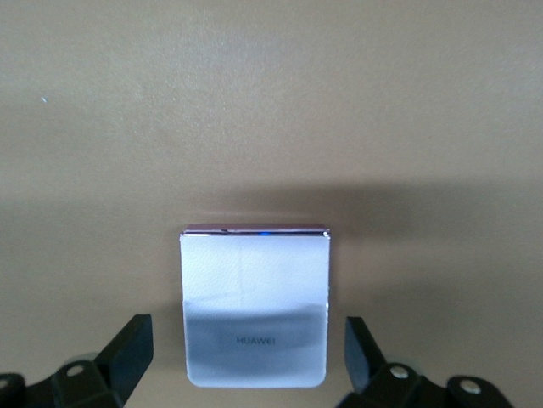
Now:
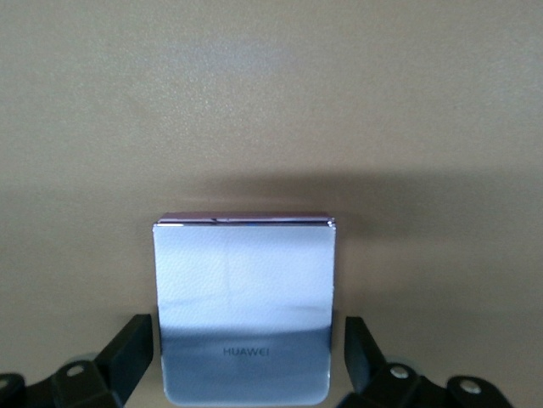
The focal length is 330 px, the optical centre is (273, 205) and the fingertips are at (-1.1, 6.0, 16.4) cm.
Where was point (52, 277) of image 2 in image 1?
[92, 278]
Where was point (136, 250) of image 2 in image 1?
[163, 255]
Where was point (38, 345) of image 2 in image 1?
[80, 335]
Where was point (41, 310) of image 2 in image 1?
[83, 305]
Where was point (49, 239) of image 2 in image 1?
[91, 246]
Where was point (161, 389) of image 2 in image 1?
[183, 374]
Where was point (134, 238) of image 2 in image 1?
[162, 245]
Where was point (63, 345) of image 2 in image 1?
[101, 335]
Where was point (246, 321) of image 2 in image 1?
[256, 315]
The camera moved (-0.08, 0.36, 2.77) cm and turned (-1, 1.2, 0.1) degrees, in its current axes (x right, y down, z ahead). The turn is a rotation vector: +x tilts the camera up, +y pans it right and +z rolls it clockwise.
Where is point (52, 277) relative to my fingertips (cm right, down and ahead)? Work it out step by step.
Match in image 1: (92, 278)
Lens distortion: small
Corrected for the turn = (92, 278) rotated by (1, -1.2, -0.1) degrees = (84, 273)
Shift in x = 84 - 52 = 32 px
Pixels from centre = 84 - 273 = -189 px
Depth = (focal length · move right - pixels from centre · move ahead) / shift = (330 · (-0.08) - (-189) · 2.77) / 32 = (-26.4 - (-523.53)) / 32 = 497.13 / 32 = 15.5 cm
Right of the camera ≈ -10.5 cm
Down from the camera ≈ 3.5 cm
From the fingertips = (right, down, depth) - fingertips = (-10.5, 3.5, 15.5) - (-1.1, 6.0, 16.4) = (-9.4, -2.5, -0.9) cm
Between the fingers? no
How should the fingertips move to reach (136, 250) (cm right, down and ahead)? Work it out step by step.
Match in image 1: (163, 255)
Lens distortion: small
Corrected for the turn = (163, 255) rotated by (1, -1.2, -0.1) degrees = (156, 250)
Shift in x = 156 - 136 = 20 px
Pixels from centre = 156 - 273 = -117 px
Depth = (focal length · move right - pixels from centre · move ahead) / shift = (330 · (-0.08) - (-117) · 2.77) / 20 = (-26.4 - (-324.09)) / 20 = 297.69 / 20 = 14.9 cm
Right of the camera = (x - centre x) · depth / focal length = (136 - 273) · 14.9 / 330 = -6.2 cm
Down from the camera = (y - centre y) · depth / focal length = (250 - 205) · 14.9 / 330 = 2.0 cm
From the fingertips = (right, down, depth) - fingertips = (-6.2, 2.0, 14.9) - (-1.1, 6.0, 16.4) = (-5.1, -4.0, -1.5) cm
Between the fingers? no
